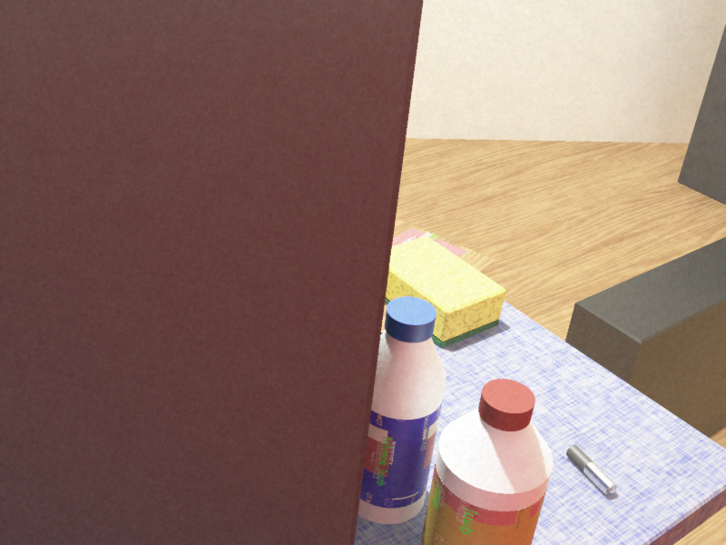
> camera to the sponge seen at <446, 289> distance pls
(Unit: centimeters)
I'd estimate 77.4 cm.
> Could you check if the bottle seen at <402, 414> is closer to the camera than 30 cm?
No.
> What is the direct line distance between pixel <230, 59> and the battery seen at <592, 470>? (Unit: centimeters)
I get 44.2 cm.
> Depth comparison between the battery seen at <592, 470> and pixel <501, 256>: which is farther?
That would be pixel <501, 256>.
